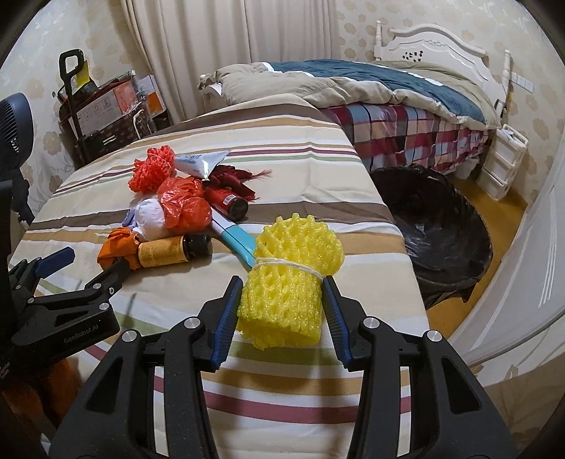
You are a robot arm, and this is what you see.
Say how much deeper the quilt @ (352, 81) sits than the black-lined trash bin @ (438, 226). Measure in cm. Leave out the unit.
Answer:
10.0
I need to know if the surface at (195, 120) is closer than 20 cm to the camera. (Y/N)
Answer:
N
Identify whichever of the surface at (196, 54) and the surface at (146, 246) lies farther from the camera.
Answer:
surface at (196, 54)
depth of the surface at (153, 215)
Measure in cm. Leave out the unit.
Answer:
17.6
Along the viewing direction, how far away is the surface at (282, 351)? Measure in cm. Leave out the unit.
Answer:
12.4
